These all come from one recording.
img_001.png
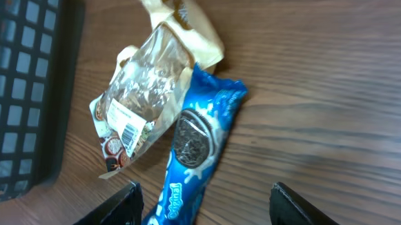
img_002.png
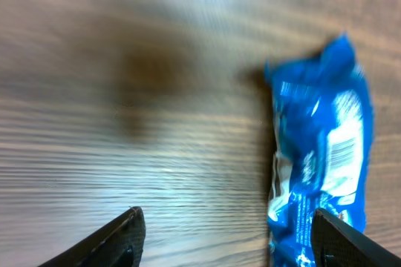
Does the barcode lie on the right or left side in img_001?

Left.

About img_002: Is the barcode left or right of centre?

Right.

